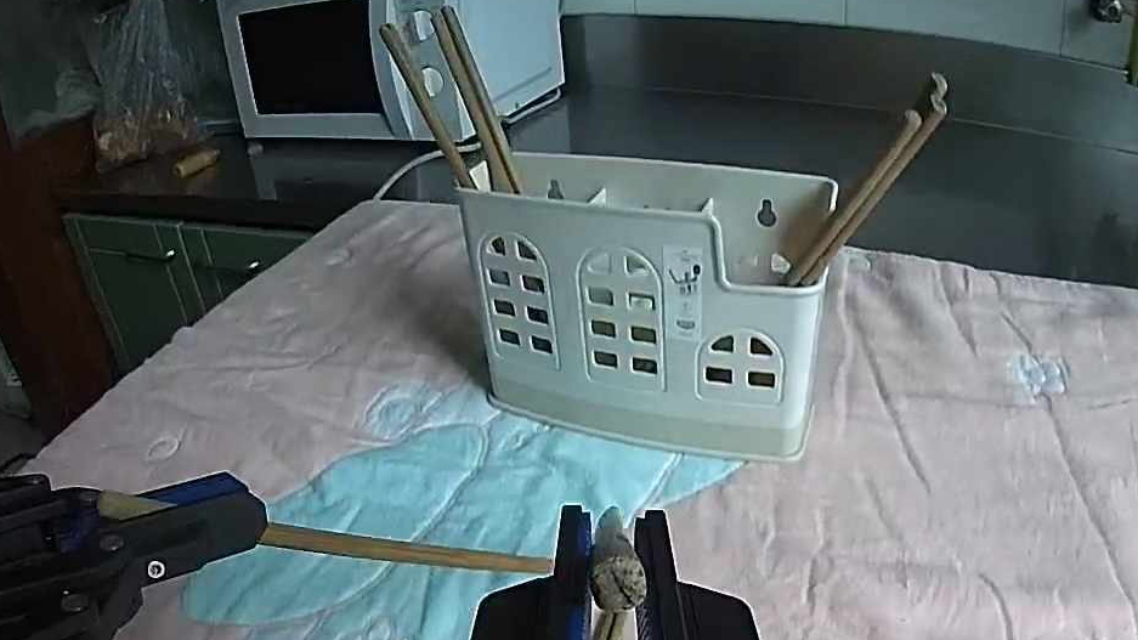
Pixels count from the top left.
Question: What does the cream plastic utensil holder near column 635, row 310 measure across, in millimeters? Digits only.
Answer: 189

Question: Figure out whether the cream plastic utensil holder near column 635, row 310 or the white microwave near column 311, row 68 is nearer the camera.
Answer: cream plastic utensil holder

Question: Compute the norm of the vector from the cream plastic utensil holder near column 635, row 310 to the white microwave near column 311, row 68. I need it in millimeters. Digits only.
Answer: 812

